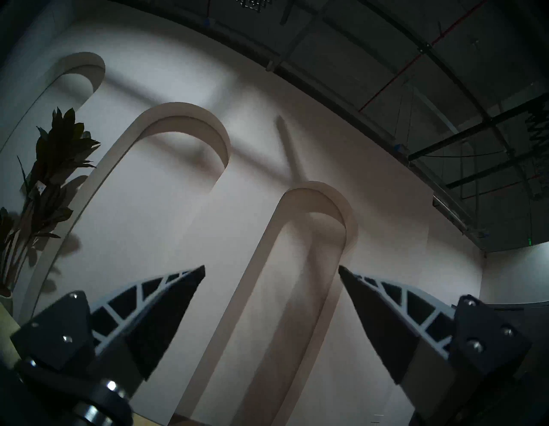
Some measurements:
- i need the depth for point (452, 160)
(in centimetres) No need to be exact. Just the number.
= 332
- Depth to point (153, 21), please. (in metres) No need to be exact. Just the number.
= 1.72
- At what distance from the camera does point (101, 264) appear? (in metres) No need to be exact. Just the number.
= 1.34
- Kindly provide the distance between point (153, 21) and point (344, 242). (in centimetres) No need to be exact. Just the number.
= 301
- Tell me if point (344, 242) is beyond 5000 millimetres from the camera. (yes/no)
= No
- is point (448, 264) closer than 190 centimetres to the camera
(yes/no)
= No
